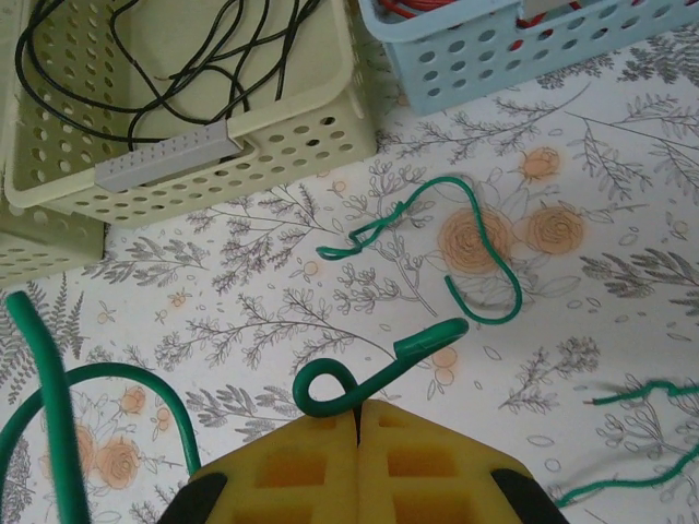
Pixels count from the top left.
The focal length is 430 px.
Q: How far off is point (265,362) from point (472,359) in centimeters? Answer in JSON.
A: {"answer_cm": 11.9}
Q: Could you check which is nearer to the camera, point (472,359) or point (305,238)? Answer in JSON.
A: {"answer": "point (472,359)"}
Q: Can you tell me whether point (526,430) or point (224,195) is closer to the camera? Answer in JSON.
A: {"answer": "point (526,430)"}
Q: I'd like the distance from the camera to point (368,147). (Unit: centimeters) Answer in JSON.
A: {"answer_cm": 25.5}
Q: What depth does the camera see point (203,165) at in centimeters? Answer in JSON.
A: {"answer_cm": 24.3}
Q: How far does point (265,362) lie from the point of view of this shot in centimeters? Answer in JSON.
A: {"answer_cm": 25.4}
Q: What's the length of the vector from point (305,238) to point (224,195) in centimeters? Answer in JSON.
A: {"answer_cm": 6.3}
